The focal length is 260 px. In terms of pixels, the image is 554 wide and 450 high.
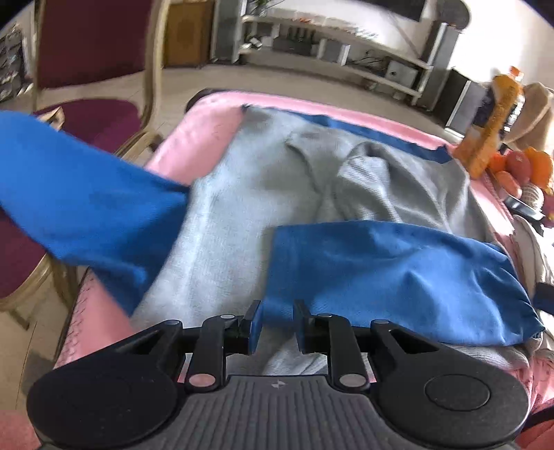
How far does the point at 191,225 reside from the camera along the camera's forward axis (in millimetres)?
212

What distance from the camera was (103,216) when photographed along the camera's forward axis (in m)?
0.20

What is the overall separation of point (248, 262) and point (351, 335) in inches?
5.59

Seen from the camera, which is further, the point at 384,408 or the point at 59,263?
the point at 59,263

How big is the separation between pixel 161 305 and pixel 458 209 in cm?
37.5

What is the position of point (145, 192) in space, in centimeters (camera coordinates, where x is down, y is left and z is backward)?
(-5.2, 13.0, -22.8)

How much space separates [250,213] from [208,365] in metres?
0.19

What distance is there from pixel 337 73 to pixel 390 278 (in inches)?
90.36

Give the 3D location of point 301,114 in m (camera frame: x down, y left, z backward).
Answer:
(-0.232, -0.042, -0.417)

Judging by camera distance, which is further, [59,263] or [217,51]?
[217,51]

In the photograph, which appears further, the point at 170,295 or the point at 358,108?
the point at 358,108

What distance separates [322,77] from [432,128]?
103.2 cm

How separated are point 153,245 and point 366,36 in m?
2.35

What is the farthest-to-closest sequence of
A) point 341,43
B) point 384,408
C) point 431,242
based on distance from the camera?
point 341,43, point 431,242, point 384,408

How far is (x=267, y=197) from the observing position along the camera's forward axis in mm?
267

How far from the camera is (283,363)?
16.0 cm

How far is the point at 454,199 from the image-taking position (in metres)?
0.31

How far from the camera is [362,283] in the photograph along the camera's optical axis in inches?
7.72

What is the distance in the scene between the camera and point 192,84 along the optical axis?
4.813 ft

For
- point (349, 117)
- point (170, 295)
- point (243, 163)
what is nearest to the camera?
point (170, 295)

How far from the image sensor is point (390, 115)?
1.63 m

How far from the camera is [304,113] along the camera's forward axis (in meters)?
0.45

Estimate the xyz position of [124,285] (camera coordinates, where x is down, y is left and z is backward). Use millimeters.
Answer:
(32, 127, -187)
